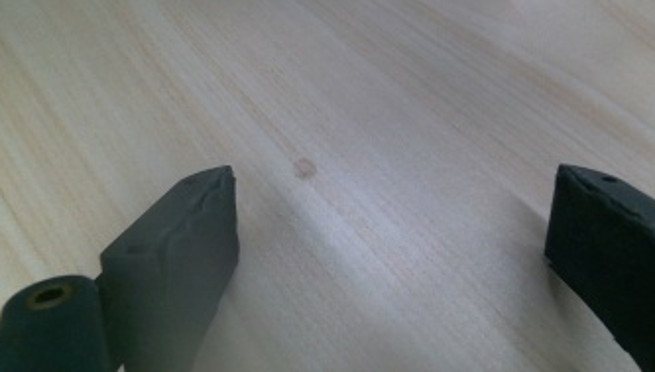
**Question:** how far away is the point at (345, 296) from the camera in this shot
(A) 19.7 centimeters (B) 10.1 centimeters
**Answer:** (B)

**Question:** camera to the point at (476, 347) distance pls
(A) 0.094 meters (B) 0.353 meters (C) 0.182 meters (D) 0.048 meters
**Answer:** (A)

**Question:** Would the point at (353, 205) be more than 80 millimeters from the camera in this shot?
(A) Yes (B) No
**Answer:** (A)

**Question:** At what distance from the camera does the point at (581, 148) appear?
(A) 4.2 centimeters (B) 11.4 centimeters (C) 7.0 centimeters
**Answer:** (B)

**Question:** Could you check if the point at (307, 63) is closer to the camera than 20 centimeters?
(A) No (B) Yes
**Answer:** (B)

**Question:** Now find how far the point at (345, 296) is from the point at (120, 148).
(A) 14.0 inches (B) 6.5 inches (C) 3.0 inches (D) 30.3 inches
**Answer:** (C)

